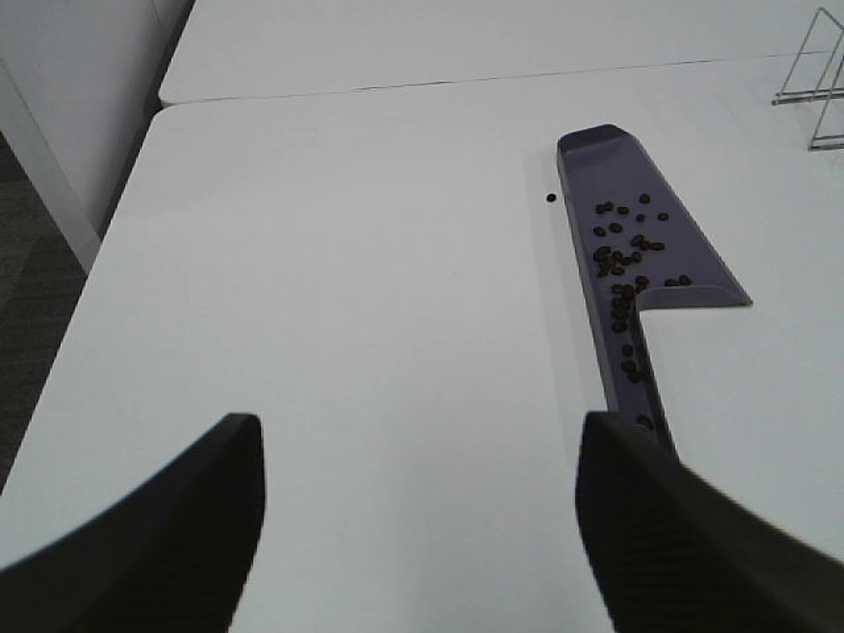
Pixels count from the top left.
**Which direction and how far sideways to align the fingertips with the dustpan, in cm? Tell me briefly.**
Estimate: 21.7 cm to the right.

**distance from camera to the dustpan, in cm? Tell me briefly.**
Looks like 49.6 cm.

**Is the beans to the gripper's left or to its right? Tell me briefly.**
Right for the beans.

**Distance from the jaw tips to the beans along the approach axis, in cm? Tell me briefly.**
37.8 cm.

